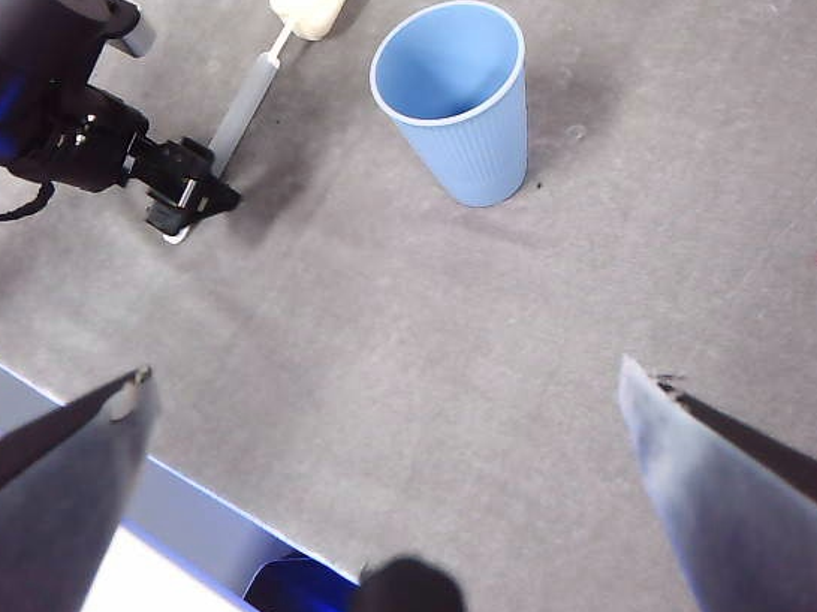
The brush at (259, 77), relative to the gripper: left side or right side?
left
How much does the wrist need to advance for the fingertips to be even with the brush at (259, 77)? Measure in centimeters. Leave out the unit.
42.8
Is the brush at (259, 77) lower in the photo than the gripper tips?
no
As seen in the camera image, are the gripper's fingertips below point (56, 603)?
no
